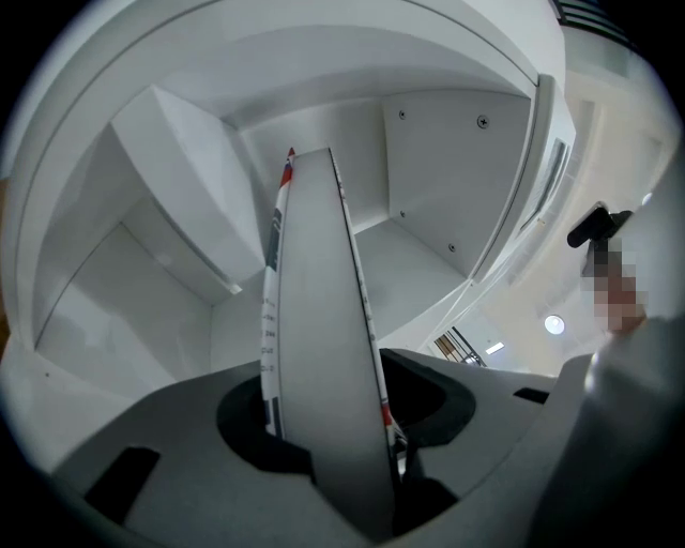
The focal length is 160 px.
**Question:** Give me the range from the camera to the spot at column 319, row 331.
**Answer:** Looks like 6.5cm.

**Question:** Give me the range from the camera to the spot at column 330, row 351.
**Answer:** Looks like 6.0cm.

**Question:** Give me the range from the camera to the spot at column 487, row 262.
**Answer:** Looks like 19.4cm.

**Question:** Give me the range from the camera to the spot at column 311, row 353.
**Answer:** Looks like 6.1cm.

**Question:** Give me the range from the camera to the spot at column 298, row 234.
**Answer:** Looks like 9.0cm.

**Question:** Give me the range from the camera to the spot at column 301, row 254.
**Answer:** Looks like 8.3cm.

